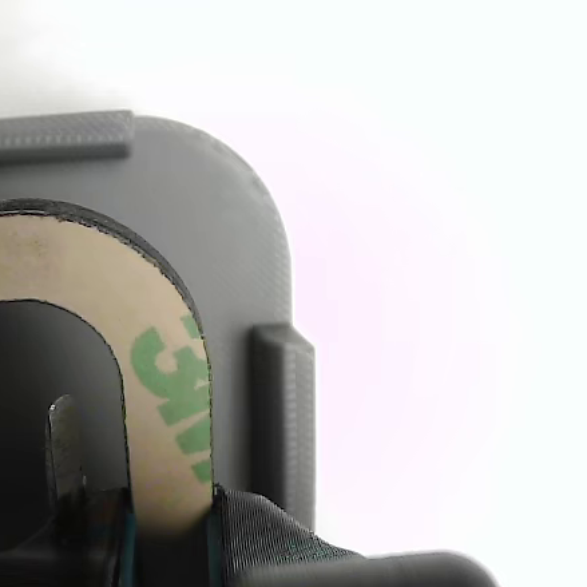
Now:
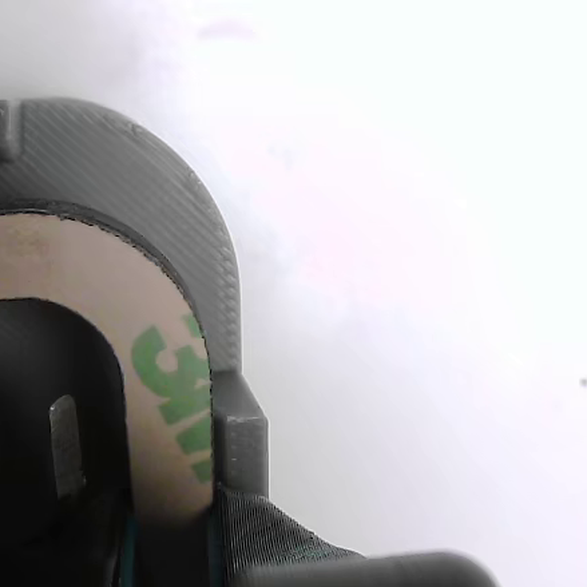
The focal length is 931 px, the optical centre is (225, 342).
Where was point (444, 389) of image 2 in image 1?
[450, 365]
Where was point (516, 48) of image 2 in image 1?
[506, 86]
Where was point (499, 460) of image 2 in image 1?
[497, 428]
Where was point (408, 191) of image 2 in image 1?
[419, 202]
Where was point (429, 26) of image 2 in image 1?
[436, 68]
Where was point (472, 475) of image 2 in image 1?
[475, 440]
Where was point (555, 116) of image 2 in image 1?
[539, 141]
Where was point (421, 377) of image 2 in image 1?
[431, 355]
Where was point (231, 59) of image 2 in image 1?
[279, 94]
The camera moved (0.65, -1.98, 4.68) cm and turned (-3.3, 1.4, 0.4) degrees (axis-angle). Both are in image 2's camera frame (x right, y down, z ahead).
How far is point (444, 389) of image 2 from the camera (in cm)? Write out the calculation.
In image 1: (450, 365)
Lens distortion: too large to triangulate
Estimated depth ~ 21.1 cm
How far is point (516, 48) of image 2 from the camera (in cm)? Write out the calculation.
In image 1: (506, 86)
Lens distortion: too large to triangulate
Estimated depth ~ 19.2 cm
